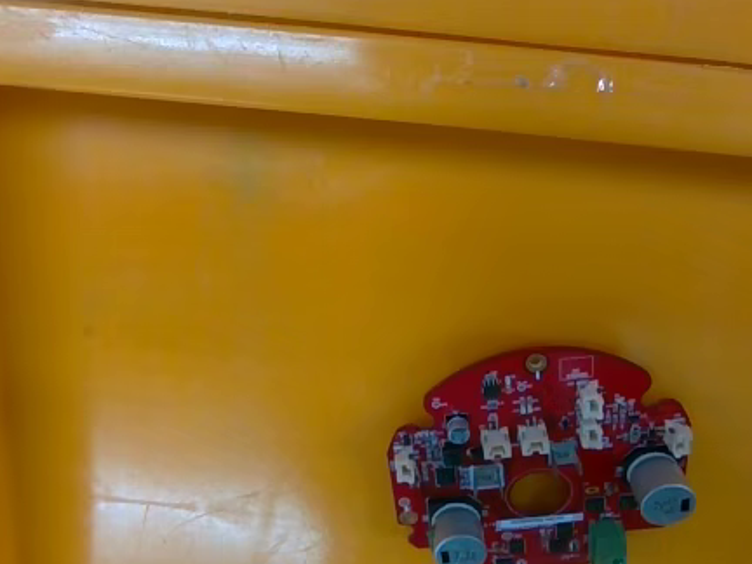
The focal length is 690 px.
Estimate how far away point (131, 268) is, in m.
0.204
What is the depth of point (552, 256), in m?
0.200
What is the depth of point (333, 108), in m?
0.127
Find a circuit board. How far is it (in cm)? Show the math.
Pixel: (585, 425)
Endpoints: (389, 460), (686, 460)
Size in the image = 686 - 389 = 297 px
Physical size ≈ 9.1 cm
Distance = focal length × physical size / size in the image = 690 × 9.1 / 297 = 21.1 cm
